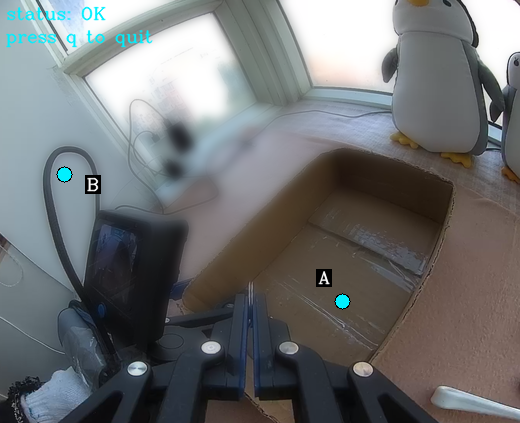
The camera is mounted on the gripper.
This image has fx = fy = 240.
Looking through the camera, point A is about 21 centimeters away.
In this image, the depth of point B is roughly 33 centimeters.
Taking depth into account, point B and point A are 49 centimeters apart.
